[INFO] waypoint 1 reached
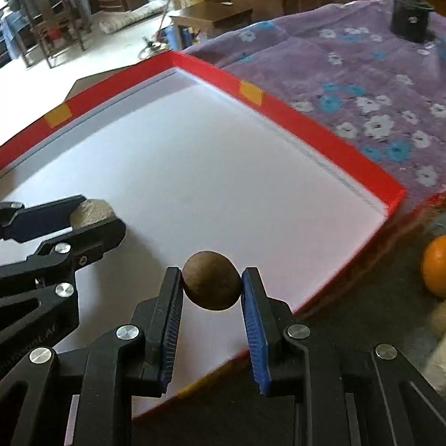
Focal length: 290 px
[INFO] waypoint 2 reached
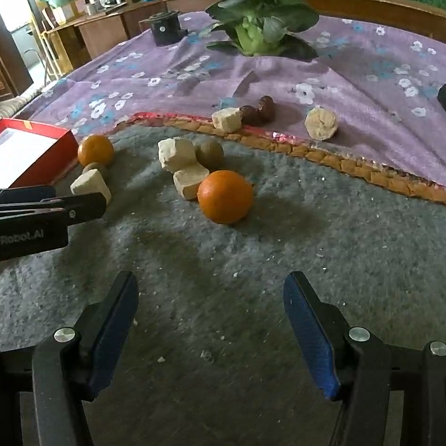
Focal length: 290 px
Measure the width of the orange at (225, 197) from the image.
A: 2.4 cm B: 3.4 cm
B
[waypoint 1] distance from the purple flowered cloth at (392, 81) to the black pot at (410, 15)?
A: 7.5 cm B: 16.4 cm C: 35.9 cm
B
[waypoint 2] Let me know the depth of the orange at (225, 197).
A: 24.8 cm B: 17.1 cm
B
